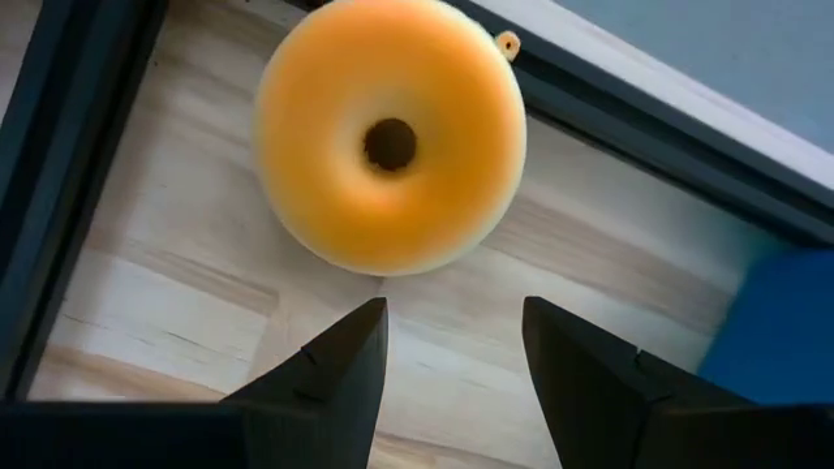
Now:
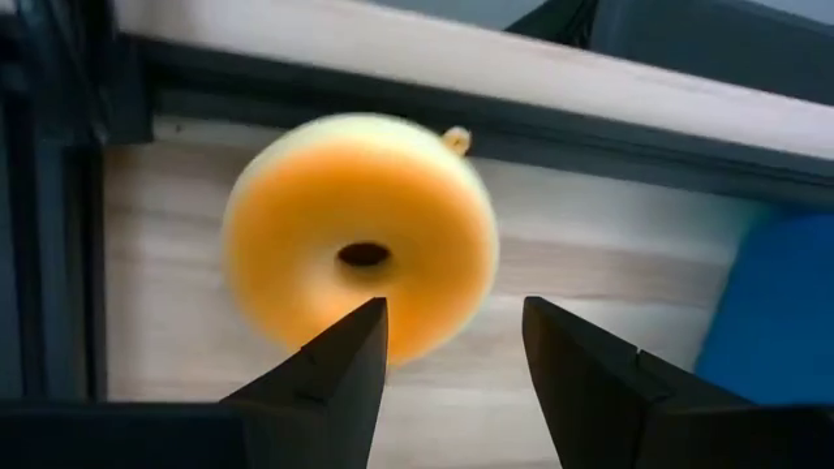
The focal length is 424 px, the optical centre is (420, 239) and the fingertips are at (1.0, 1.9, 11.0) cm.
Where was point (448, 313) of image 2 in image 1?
[457, 227]
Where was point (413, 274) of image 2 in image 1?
[436, 170]
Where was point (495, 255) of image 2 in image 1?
[518, 176]
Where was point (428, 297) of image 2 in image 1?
[443, 203]
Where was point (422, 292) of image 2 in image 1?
[440, 195]
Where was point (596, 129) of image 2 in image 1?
[620, 91]
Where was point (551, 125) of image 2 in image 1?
[588, 78]
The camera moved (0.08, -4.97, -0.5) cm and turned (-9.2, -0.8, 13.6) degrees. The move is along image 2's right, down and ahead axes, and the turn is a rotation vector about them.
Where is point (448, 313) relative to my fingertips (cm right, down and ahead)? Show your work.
Same point in image 1: (457, 227)
Lens distortion: small
With the camera's turn undone = (457, 227) rotated by (9.2, 0.8, -13.6) degrees = (452, 149)
Parallax in y = 149 − 313 = -164 px
Pixels from centre = 149 − 239 = -90 px
Depth = (focal length × move down − pixels from centre × move ahead) ÷ parallax = (424 × (-4.97) − (-90) × (-0.5)) ÷ (-164) = (-2107.28 − 45) ÷ (-164) = -2152.28 ÷ (-164) = 13.1 cm
Right of the camera = (x − centre x) × depth ÷ focal length = (448 − 420) × 13.1 ÷ 424 = 0.9 cm
Down from the camera = (y − centre y) × depth ÷ focal length = (313 − 239) × 13.1 ÷ 424 = 2.3 cm
Offset = (right, down, depth) − fingertips = (0.9, 2.3, 13.1) − (1.0, 1.9, 11.0) = (-0.1, 0.4, 2.1) cm
Between the fingers? no
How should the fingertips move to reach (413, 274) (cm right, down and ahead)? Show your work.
Same point in image 1: (436, 170)
Lens distortion: small
With the camera's turn undone = (436, 170) rotated by (9.2, 0.8, -13.6) degrees = (417, 96)
Parallax in y = 96 − 274 = -178 px
Pixels from centre = 96 − 239 = -143 px
Depth = (focal length × move down − pixels from centre × move ahead) ÷ parallax = (424 × (-4.97) − (-143) × (-0.5)) ÷ (-178) = (-2107.28 − 71.5) ÷ (-178) = -2178.78 ÷ (-178) = 12.2 cm
Right of the camera = (x − centre x) × depth ÷ focal length = (413 − 420) × 12.2 ÷ 424 = -0.2 cm
Down from the camera = (y − centre y) × depth ÷ focal length = (274 − 239) × 12.2 ÷ 424 = 1.0 cm
Offset = (right, down, depth) − fingertips = (-0.2, 1.0, 12.2) − (1.0, 1.9, 11.0) = (-1.2, -0.9, 1.2) cm
Between the fingers? maybe
